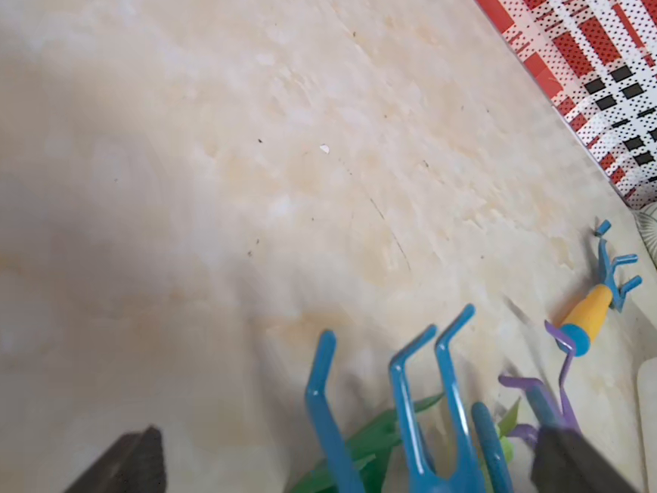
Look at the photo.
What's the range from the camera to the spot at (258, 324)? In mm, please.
231 millimetres
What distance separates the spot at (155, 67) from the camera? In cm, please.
22.6 centimetres
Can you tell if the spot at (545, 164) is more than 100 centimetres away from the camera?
no
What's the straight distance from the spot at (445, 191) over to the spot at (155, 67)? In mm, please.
220 millimetres
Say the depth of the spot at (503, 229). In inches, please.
16.2 inches
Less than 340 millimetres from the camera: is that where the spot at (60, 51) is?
yes
